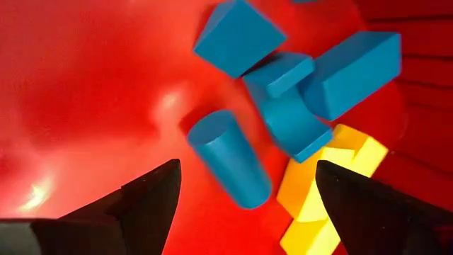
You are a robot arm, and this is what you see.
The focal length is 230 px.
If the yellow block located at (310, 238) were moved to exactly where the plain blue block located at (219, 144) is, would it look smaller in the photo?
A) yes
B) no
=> B
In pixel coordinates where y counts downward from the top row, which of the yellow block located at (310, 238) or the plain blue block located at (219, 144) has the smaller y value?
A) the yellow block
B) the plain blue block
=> B
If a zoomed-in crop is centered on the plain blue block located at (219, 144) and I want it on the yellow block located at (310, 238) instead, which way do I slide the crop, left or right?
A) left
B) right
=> B
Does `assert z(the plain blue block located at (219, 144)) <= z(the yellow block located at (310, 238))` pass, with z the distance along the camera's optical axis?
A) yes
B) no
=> A
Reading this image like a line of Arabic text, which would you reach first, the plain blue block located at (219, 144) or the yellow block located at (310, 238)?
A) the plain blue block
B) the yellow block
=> B
